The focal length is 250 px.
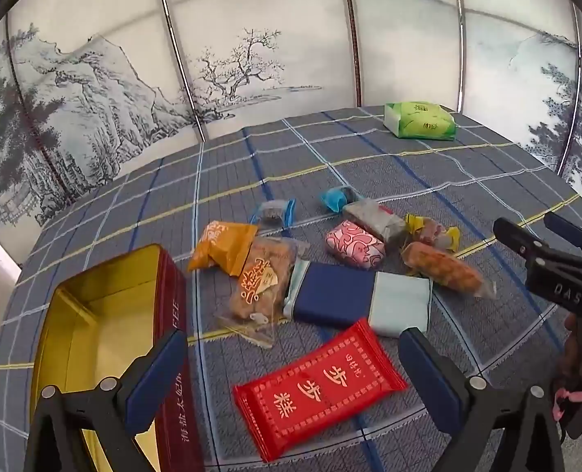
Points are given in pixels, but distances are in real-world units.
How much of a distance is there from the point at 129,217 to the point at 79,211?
10.92 inches

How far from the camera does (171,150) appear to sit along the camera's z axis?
66.1 centimetres

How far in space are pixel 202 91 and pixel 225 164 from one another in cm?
34.5

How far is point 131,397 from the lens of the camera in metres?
0.06

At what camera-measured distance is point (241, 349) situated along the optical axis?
0.602 feet

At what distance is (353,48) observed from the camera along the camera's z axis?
58.2cm

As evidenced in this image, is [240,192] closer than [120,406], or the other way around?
[120,406]

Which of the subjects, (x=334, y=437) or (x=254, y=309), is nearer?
(x=334, y=437)

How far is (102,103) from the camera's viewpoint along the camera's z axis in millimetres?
481

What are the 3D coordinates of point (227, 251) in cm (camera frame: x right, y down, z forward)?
(-6.1, 1.4, 23.4)

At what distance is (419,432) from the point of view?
11.3cm

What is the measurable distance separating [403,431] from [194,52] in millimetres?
814

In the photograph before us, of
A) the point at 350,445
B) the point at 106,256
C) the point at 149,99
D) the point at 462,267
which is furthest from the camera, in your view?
the point at 149,99

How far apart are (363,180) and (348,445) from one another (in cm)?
30.7

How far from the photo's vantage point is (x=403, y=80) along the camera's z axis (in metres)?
0.67

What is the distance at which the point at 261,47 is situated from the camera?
546 millimetres

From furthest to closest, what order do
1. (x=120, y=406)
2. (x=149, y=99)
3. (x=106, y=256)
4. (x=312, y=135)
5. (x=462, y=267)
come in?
(x=149, y=99), (x=312, y=135), (x=106, y=256), (x=462, y=267), (x=120, y=406)

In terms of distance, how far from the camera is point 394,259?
0.744 ft

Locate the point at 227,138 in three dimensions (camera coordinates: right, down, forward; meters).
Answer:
(-0.147, -0.231, 0.547)

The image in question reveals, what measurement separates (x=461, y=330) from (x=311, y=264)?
0.14 m

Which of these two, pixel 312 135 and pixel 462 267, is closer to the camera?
pixel 462 267

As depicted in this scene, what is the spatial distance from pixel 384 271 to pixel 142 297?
0.25 metres

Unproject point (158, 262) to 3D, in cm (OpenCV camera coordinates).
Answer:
(-11.9, 2.2, 20.3)
